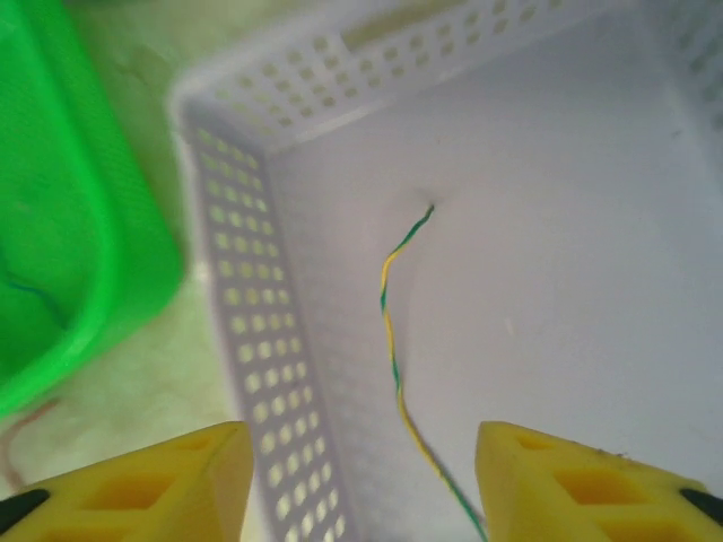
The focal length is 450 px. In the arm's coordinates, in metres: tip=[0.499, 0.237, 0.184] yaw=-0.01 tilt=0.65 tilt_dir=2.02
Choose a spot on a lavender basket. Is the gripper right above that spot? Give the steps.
Lavender basket: pixel (249, 316)
Spot straight below the gripper: (456, 373)
Gap right in the image ≈ -0.097 m
Gap up in the image ≈ 0.031 m
Image right, in the arm's axes = (cos(yaw), sin(yaw)) = (cos(-0.01), sin(-0.01)) = (1.000, -0.010)
Image up, in the arm's axes = (-sin(yaw), cos(yaw)) = (0.010, 1.000)
Move = gap right × image right + gap up × image up = -0.097 × (1.000, -0.010) + 0.031 × (0.010, 1.000) = (-0.097, 0.032) m
Target = tip + move = (0.499, 0.237) + (-0.097, 0.032) = (0.402, 0.269) m
Distance to move = √((-0.097)² + 0.032²) = 0.102 m
Lined up (within 0.02 m)? 0.102 ≥ 0.02, so no
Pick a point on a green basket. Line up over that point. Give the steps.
Green basket: pixel (68, 226)
Spot straight below the gripper: (456, 373)
Gap right in the image ≈ -0.295 m
Gap up in the image ≈ 0.107 m
Image right, in the arm's axes = (cos(yaw), sin(yaw)) = (cos(-0.01), sin(-0.01)) = (1.000, -0.010)
Image up, in the arm's axes = (-sin(yaw), cos(yaw)) = (0.010, 1.000)
Move = gap right × image right + gap up × image up = -0.295 × (1.000, -0.010) + 0.107 × (0.010, 1.000) = (-0.294, 0.110) m
Target = tip + move = (0.499, 0.237) + (-0.294, 0.110) = (0.205, 0.347) m
Distance to move = √((-0.294)² + 0.110²) = 0.314 m
Lined up already (within 0.02 m)? 0.314 ≥ 0.02, so no
